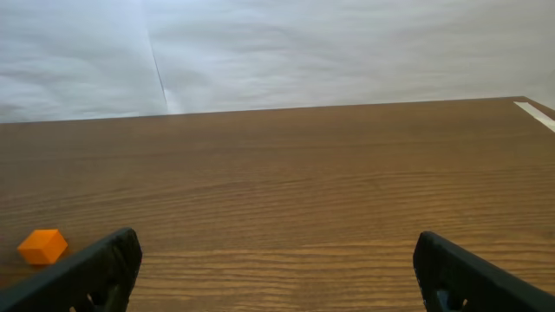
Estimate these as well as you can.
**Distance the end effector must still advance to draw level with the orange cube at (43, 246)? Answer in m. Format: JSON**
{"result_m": 0.14}

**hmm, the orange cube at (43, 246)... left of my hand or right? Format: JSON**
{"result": "left"}

